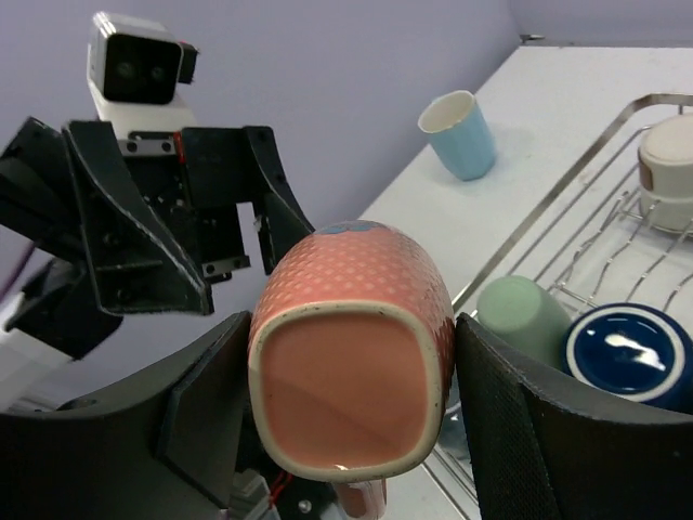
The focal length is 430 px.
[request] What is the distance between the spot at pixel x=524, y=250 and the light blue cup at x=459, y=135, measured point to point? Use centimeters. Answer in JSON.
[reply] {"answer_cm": 17.4}
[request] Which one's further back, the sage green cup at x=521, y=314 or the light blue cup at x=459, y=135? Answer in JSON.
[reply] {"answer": "light blue cup"}
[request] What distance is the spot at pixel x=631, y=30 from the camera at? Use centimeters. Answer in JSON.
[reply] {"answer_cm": 62.1}
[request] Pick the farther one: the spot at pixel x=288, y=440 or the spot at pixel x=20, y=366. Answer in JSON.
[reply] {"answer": "spot at pixel x=20, y=366"}
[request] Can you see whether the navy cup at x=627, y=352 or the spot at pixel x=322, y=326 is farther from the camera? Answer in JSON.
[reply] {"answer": "navy cup at x=627, y=352"}
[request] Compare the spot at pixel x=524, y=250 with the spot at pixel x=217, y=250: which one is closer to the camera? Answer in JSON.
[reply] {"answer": "spot at pixel x=217, y=250"}
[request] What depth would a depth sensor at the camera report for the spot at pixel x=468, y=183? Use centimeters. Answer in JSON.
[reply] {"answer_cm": 64.4}
